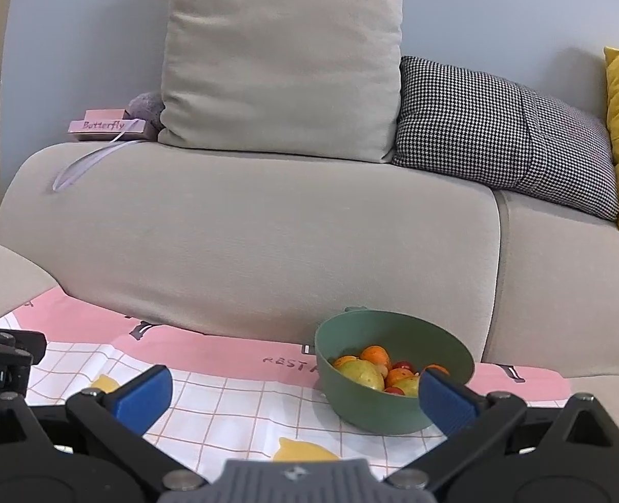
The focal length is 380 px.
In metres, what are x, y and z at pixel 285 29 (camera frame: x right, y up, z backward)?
(-0.039, 0.370, -0.563)

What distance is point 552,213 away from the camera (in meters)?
0.57

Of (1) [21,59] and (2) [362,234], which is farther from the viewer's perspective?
(1) [21,59]

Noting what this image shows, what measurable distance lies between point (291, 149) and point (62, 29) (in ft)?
2.23

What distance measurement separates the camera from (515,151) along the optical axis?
0.57m

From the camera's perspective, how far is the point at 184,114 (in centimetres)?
60.0

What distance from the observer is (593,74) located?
2.059 feet

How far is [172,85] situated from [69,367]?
485 millimetres

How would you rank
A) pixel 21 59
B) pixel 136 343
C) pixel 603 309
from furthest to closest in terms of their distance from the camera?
pixel 21 59, pixel 603 309, pixel 136 343

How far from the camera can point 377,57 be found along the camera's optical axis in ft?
1.94

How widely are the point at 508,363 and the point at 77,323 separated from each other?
0.69 meters

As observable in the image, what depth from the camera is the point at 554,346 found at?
56.1 cm

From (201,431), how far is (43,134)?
0.81 m

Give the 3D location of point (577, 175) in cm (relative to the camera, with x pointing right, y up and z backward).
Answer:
(48.1, 14.7, -56.1)

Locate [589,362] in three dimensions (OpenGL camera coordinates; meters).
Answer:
(0.529, -0.196, -0.559)

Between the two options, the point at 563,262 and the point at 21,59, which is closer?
the point at 563,262

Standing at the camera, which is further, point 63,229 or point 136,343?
point 63,229

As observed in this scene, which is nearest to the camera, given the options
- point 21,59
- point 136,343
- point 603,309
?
point 136,343

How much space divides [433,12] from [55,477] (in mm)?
838

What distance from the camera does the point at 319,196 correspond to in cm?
57.2

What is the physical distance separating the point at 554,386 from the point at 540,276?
18.8 centimetres

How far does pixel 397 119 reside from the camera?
0.64 meters

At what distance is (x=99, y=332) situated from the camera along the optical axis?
1.546 feet
